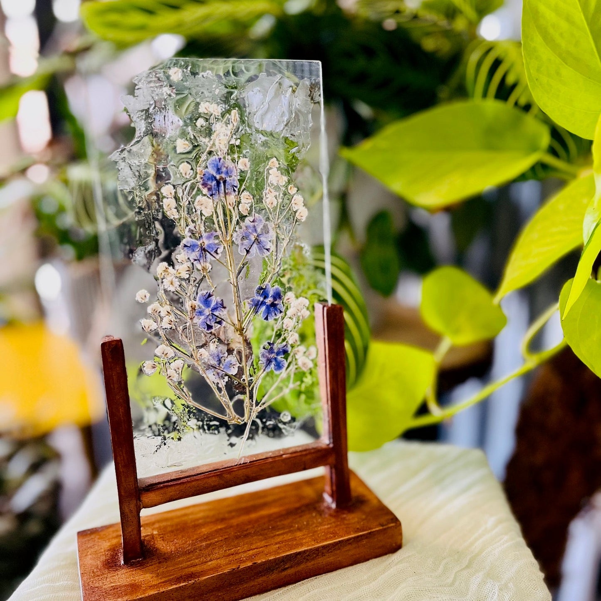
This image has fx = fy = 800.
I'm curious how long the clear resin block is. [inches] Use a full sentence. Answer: The real-world length of the clear resin block comes to approximately 6.2 inches.
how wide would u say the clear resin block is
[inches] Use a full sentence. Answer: The clear resin block is approximately 3.1 inches in width.
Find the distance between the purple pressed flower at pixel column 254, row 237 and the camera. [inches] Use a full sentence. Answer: From where the picture was taken, the purple pressed flower at pixel column 254, row 237 is about 12.4 inches away.
